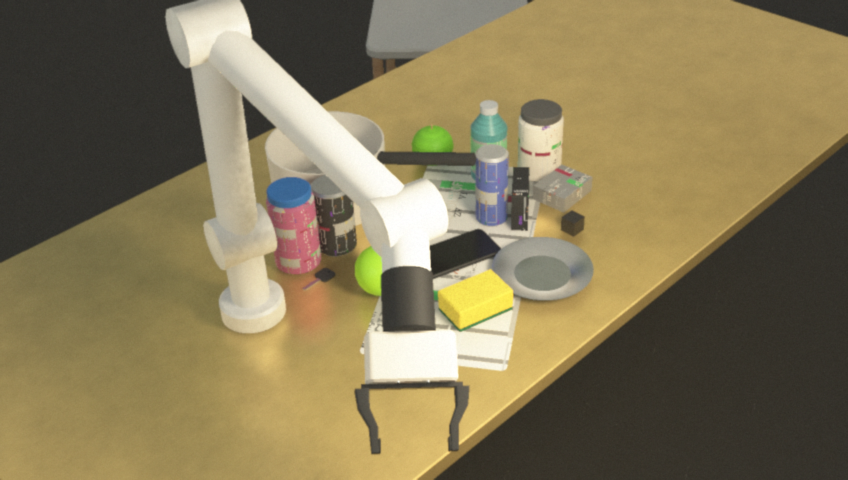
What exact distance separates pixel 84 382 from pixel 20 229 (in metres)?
1.620

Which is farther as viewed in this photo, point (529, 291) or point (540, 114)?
point (540, 114)

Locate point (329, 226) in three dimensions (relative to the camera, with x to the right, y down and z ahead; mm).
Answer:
(-149, -21, 1627)

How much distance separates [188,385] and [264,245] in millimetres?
223

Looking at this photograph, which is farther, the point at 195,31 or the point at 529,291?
the point at 529,291

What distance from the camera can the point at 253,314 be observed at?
1510mm

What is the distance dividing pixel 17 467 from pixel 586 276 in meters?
0.850

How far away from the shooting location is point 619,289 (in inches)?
62.21

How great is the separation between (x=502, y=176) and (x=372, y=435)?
0.634 metres

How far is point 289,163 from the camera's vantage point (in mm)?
1828

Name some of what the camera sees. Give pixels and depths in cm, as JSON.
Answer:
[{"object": "block", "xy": [572, 223], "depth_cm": 167.6}, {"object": "can", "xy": [491, 185], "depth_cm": 166.2}]

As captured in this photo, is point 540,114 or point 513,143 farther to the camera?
point 513,143

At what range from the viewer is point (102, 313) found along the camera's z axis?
1578 millimetres

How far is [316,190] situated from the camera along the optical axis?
1606 millimetres

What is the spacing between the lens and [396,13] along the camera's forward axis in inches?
113.96

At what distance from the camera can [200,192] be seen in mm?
1830

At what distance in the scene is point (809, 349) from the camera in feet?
7.961

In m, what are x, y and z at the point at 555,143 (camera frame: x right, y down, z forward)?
(0.226, -0.166, 1.770)
